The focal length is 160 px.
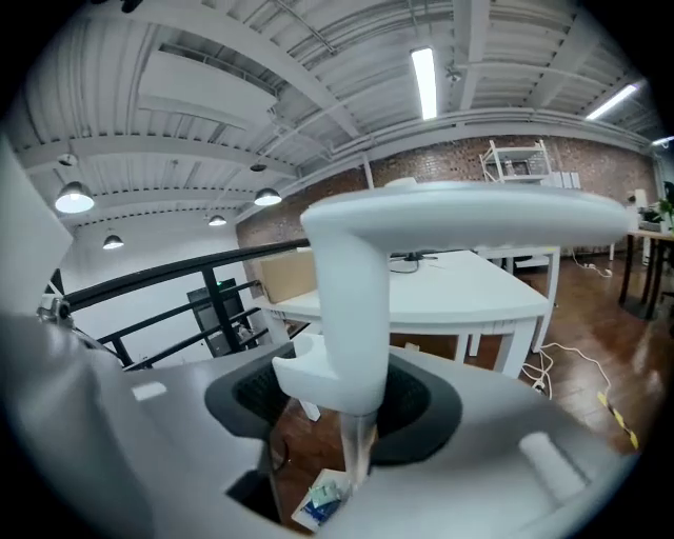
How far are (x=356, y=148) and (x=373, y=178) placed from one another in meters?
0.679

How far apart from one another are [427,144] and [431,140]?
0.121 meters

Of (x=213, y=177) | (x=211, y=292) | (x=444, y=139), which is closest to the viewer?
(x=211, y=292)

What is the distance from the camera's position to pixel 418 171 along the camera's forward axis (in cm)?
252.2

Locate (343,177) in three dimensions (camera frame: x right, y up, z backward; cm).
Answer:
(25.2, 197.4, -328.3)

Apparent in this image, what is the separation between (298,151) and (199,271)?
3445 mm

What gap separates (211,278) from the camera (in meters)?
0.772

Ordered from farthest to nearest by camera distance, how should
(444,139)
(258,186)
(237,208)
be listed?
(237,208)
(258,186)
(444,139)

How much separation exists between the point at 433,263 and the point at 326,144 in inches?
130.62

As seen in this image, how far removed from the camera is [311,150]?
2.550 metres

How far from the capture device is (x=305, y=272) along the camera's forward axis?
524 millimetres

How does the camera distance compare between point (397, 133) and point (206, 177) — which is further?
point (206, 177)

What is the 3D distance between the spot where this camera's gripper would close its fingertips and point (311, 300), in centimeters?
35.4

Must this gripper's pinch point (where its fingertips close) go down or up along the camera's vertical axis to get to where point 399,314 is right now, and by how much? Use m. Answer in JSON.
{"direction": "down", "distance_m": 0.043}

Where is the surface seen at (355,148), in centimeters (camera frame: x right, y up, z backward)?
(44.5, 227.1, -267.2)

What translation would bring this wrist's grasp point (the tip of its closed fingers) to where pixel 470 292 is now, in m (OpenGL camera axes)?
(0.309, -0.006, -0.176)

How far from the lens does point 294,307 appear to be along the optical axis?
0.433 meters

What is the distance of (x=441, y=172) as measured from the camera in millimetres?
2317

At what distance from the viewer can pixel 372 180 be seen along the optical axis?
289.7 cm

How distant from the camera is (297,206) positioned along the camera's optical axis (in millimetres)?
4096

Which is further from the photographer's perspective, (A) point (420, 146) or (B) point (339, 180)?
(B) point (339, 180)

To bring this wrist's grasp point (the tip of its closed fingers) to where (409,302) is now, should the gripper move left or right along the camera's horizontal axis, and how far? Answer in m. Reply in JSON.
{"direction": "right", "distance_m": 0.171}

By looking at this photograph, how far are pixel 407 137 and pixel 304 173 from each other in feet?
8.488

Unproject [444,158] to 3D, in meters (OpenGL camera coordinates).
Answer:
(2.048, 1.956, -2.213)

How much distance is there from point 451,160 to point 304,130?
8.810ft

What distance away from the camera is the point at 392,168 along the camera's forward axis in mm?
2747

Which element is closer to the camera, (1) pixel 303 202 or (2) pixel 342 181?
(2) pixel 342 181
